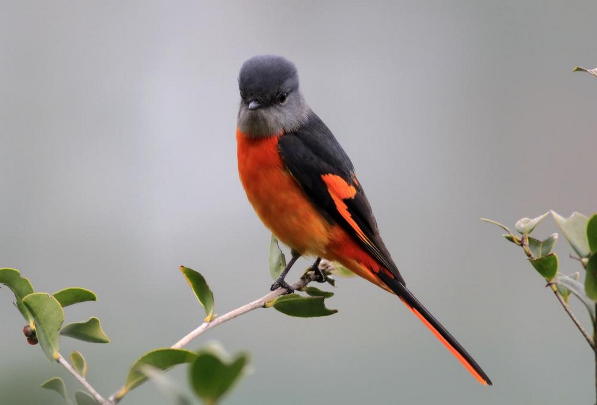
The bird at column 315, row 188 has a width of 4.3 centimeters.
